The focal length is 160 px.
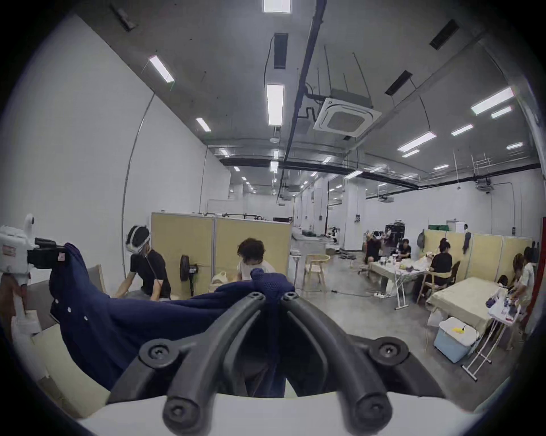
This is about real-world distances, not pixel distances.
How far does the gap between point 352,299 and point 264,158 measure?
6163mm

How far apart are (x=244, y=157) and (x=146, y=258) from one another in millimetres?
6257

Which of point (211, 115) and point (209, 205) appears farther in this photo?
point (211, 115)

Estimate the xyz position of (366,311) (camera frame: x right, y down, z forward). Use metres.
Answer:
(1.595, 1.595, 2.170)

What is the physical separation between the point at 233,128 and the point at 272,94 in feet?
16.49

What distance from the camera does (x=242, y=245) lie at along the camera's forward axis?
4.990 feet

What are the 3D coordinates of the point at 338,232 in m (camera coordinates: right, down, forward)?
(3.303, 0.699, 7.767)

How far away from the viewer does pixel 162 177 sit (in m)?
2.14

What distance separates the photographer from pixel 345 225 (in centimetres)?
725.2

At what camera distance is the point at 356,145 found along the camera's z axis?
5105mm

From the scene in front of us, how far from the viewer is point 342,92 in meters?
2.00

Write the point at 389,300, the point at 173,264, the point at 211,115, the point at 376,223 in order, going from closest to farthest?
1. the point at 173,264
2. the point at 389,300
3. the point at 211,115
4. the point at 376,223

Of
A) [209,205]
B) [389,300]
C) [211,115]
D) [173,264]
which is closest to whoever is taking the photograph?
[173,264]

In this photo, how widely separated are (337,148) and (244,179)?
192.16 inches

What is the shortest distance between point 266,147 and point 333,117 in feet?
15.15

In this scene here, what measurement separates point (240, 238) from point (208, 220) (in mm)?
498

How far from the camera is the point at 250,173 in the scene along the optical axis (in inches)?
293.21

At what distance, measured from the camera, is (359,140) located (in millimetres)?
4832

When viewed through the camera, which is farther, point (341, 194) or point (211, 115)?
point (341, 194)

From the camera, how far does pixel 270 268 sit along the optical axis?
156.9 cm

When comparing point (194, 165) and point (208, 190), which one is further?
point (208, 190)

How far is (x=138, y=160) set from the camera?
1.54 metres

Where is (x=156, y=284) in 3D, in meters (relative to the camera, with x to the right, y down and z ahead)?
(-1.034, 0.587, 1.120)
